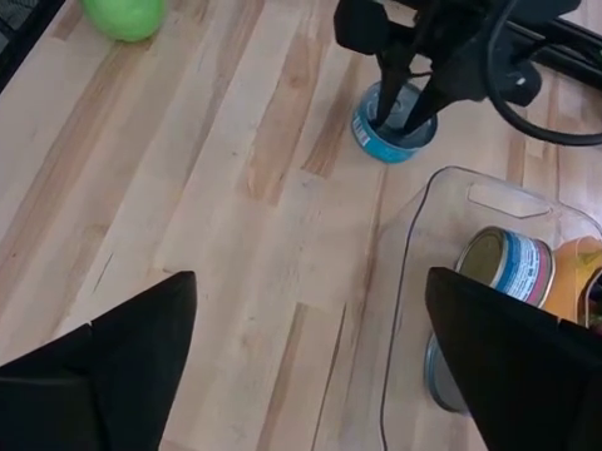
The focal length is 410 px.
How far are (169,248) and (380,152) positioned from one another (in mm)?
232

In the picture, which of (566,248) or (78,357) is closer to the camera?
(78,357)

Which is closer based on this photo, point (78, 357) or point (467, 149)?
point (78, 357)

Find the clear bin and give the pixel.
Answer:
(485, 219)

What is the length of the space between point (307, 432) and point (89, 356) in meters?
0.317

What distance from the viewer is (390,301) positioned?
1.288ft

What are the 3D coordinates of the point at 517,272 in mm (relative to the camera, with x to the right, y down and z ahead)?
(175, 38, 337)

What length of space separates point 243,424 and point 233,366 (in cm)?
4.5

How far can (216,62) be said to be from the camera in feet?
1.401

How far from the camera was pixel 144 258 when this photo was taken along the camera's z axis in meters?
0.345

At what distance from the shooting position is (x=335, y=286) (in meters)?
0.383

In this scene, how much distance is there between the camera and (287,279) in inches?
14.68

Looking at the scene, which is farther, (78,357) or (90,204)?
(90,204)

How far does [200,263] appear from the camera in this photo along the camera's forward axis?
357mm

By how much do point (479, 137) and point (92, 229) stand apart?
0.430 metres

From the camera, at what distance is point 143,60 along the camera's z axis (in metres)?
0.405

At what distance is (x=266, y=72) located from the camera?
439 mm

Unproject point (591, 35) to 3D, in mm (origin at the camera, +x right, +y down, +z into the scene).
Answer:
(402, -263, 576)
